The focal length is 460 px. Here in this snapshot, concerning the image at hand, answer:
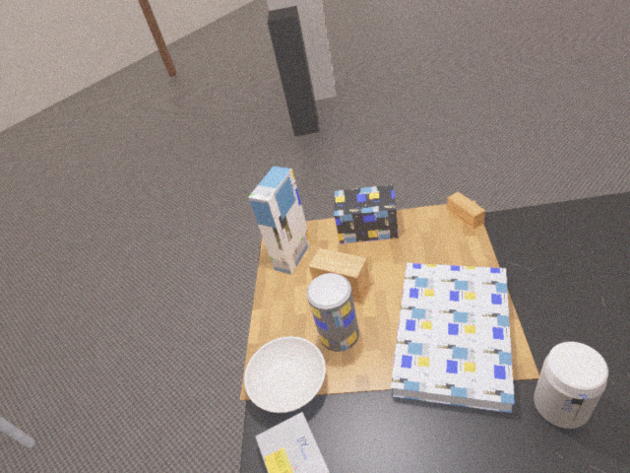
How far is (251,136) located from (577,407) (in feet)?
7.883

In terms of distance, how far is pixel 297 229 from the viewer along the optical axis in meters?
0.861

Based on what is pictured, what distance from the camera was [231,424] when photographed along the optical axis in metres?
1.465

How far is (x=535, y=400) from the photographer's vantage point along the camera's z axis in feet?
2.039

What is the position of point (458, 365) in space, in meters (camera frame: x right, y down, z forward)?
(0.204, 0.183, 0.657)

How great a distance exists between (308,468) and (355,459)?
0.067m

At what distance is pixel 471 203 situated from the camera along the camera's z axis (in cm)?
87.7

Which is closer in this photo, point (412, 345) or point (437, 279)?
point (412, 345)

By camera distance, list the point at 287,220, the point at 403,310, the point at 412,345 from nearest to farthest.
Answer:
the point at 412,345, the point at 403,310, the point at 287,220

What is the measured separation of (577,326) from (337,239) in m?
0.436

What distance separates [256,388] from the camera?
70.0cm

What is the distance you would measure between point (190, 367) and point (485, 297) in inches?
47.96

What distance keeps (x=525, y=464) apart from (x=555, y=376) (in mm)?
126

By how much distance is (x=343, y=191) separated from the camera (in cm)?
90.3

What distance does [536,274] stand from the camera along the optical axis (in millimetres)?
779

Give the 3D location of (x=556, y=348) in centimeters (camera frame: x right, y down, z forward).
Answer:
(29.7, 13.7, 56.7)

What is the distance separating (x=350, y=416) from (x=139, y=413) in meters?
1.146

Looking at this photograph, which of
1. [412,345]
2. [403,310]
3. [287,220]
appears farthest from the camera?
[287,220]

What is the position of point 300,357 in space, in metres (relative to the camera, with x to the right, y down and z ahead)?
(-0.023, 0.192, 0.733)

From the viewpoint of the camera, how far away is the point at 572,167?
2037 millimetres

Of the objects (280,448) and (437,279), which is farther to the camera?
(437,279)

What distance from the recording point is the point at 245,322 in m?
1.743

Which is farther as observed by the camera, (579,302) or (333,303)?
(579,302)
